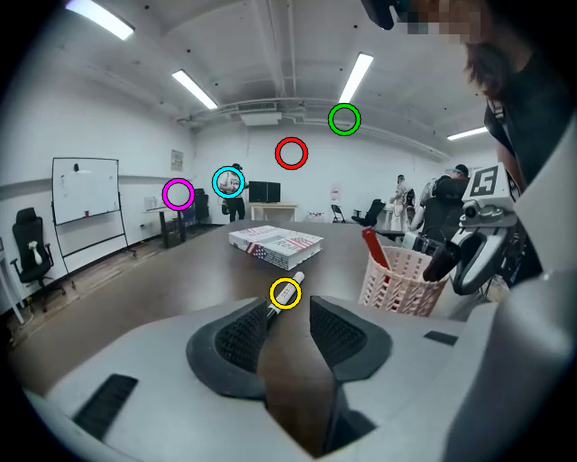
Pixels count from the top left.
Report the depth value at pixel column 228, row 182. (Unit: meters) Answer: 2.93
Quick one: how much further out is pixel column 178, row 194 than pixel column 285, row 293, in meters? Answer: 2.92
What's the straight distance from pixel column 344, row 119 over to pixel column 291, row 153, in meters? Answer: 1.69
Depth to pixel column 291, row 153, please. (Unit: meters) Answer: 3.34
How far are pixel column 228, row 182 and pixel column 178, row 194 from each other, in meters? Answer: 1.70
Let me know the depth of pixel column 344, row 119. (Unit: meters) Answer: 2.79
